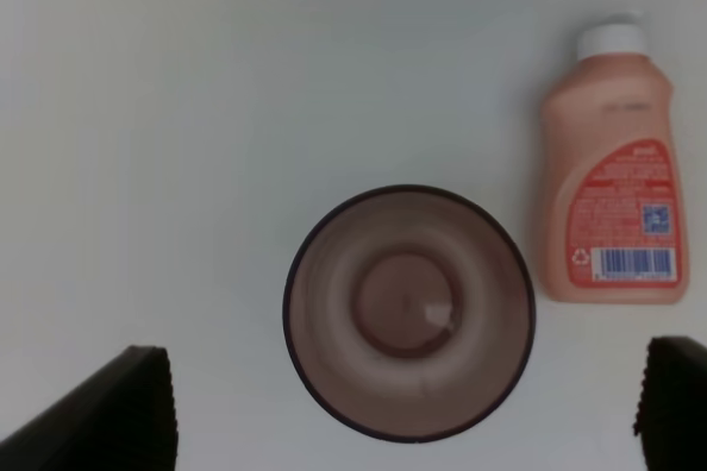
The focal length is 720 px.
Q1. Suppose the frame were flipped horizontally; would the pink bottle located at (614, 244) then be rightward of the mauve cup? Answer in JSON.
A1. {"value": "no"}

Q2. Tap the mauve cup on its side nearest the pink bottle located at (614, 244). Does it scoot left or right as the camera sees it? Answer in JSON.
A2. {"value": "left"}

